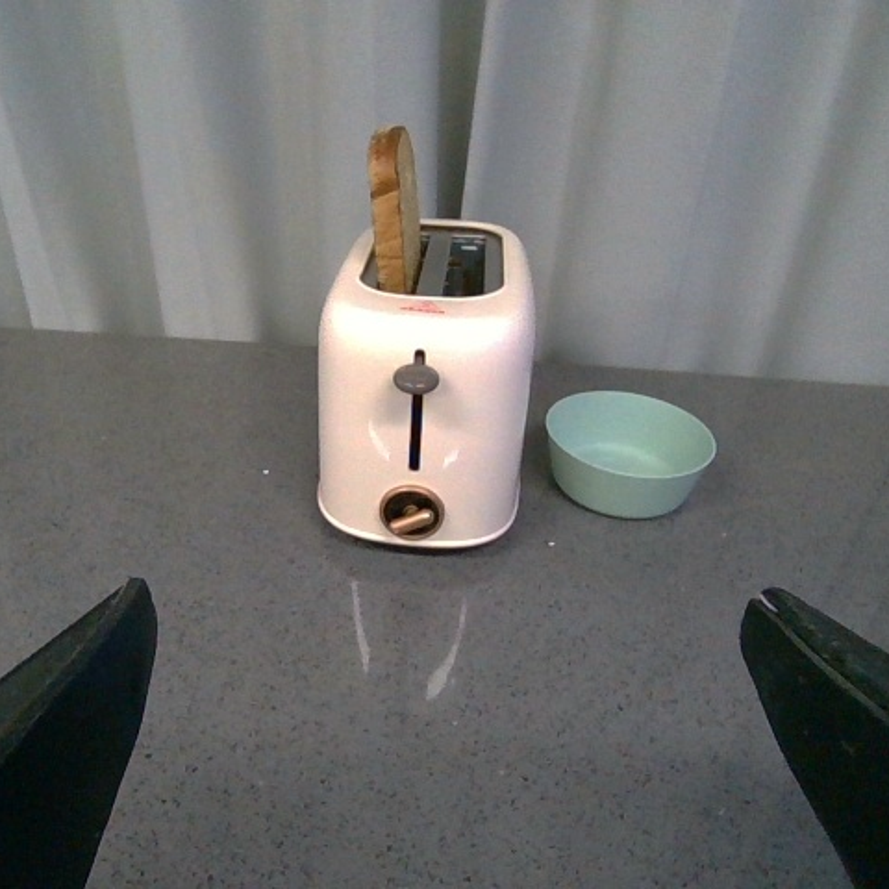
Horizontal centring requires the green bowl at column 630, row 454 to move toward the left.
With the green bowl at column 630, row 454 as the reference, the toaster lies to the left in the picture.
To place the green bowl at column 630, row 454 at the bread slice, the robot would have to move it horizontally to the left in the image.
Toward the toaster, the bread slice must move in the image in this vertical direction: down.
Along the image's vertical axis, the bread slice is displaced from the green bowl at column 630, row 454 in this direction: up.
